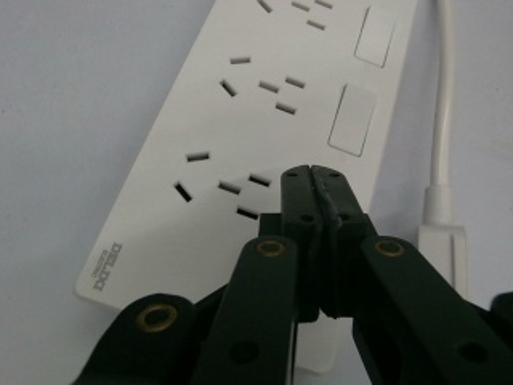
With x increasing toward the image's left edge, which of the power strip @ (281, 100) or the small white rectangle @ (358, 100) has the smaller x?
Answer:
The small white rectangle.
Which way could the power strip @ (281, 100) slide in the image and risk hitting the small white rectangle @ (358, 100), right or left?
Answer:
Right.
